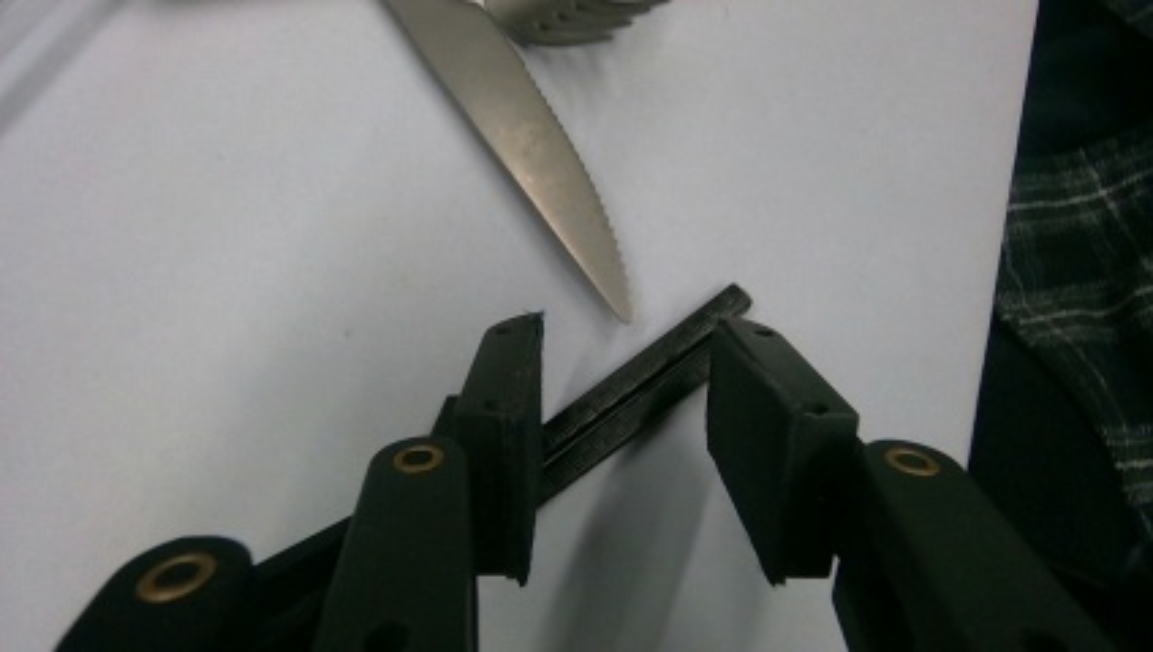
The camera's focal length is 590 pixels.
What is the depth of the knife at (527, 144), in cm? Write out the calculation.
Real size ≈ 1.6 cm
Opposite edges: (504, 162), (556, 123)
Size in pixels = √((556 - 504)² + (162 - 123)²) = 65 px
Distance from the camera = focal length × real size / size in pixels = 590 × 1.6 / 65 = 14.5 cm
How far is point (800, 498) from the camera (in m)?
0.072
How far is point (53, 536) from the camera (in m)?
0.116
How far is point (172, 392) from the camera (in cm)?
12.5
